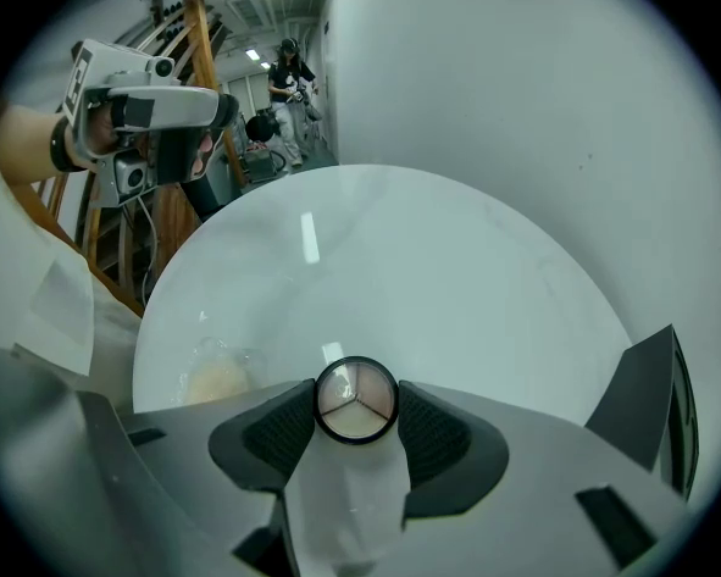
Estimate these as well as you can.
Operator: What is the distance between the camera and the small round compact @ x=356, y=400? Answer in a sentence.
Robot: The distance between the lens and the small round compact @ x=356, y=400 is 9.5 cm.
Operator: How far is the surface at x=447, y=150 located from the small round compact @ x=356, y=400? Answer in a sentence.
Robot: The distance separating the surface at x=447, y=150 and the small round compact @ x=356, y=400 is roughly 66.2 cm.
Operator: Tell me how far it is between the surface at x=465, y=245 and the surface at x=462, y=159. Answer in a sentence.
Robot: The distance from the surface at x=465, y=245 to the surface at x=462, y=159 is 42.2 cm.
